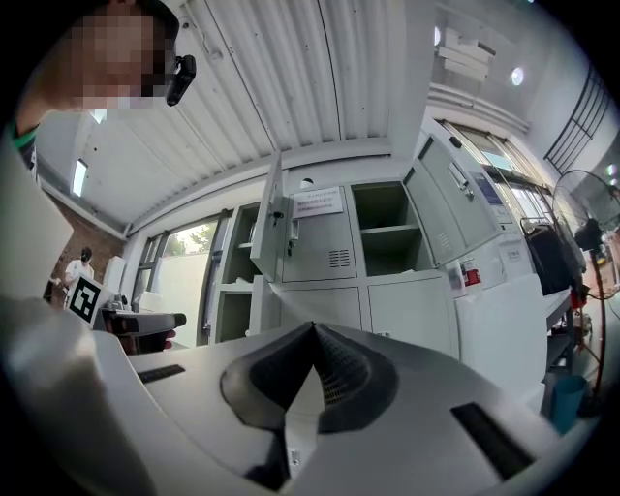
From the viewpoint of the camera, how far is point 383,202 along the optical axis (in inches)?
27.75

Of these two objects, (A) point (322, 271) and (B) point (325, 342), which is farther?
(A) point (322, 271)

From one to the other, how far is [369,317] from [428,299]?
0.205 meters

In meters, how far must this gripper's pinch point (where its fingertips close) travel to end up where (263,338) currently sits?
0.036

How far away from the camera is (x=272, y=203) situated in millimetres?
399

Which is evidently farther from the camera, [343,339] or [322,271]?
[322,271]

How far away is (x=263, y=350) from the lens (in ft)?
0.213

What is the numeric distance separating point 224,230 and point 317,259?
1779 mm

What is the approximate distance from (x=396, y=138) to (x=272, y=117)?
1203 mm

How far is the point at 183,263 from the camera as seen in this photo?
5.916 ft

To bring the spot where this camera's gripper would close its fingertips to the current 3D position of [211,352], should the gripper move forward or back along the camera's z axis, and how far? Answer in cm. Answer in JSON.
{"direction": "back", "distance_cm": 5.1}

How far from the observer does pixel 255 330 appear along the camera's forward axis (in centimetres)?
23.9

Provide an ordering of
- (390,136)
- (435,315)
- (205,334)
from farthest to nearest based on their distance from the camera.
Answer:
1. (205,334)
2. (390,136)
3. (435,315)

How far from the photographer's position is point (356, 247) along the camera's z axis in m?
0.508

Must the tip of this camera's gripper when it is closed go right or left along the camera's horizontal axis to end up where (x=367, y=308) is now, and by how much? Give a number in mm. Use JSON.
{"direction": "right", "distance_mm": 178}

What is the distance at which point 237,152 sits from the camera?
4.612 feet

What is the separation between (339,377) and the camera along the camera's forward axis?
71 millimetres

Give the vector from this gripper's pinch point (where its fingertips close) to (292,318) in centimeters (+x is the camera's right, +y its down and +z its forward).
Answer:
(-6.0, 16.5, 35.0)

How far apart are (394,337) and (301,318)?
296 millimetres

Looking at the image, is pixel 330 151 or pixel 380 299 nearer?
pixel 380 299

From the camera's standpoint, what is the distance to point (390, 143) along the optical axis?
1.198m

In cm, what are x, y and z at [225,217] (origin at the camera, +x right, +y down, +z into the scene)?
(-120.2, -47.8, 181.8)

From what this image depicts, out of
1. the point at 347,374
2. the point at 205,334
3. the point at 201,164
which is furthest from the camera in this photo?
the point at 201,164

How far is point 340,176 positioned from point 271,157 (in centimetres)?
83.1

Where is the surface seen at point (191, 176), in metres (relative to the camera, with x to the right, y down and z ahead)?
(-1.712, -1.067, 1.582)

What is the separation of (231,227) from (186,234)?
2.212 m

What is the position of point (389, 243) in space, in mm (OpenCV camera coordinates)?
(375, -41, 659)
